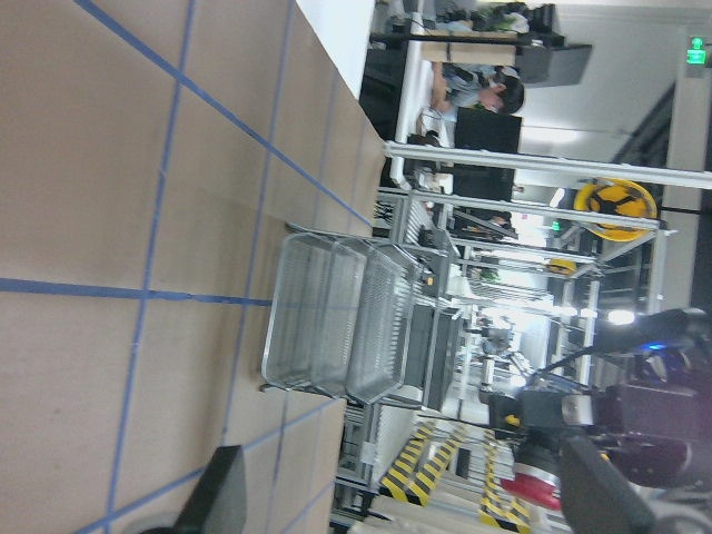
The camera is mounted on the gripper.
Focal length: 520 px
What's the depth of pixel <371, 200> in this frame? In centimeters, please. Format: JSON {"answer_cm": 142}
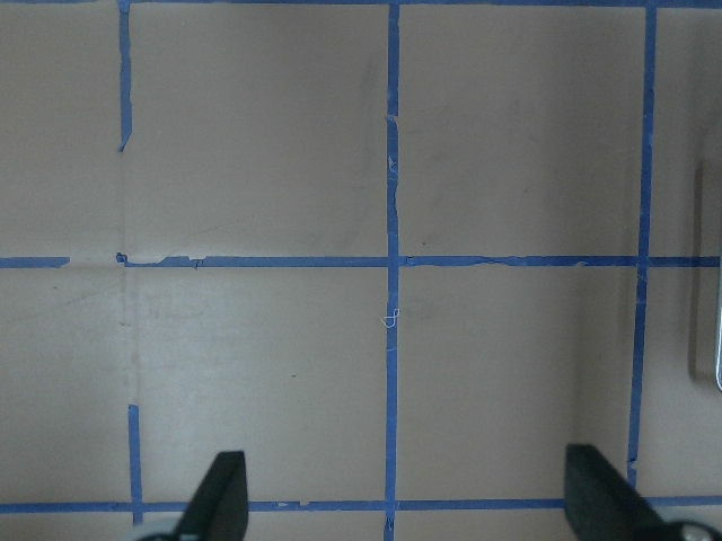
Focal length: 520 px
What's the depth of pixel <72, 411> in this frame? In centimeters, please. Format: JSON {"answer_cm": 50}
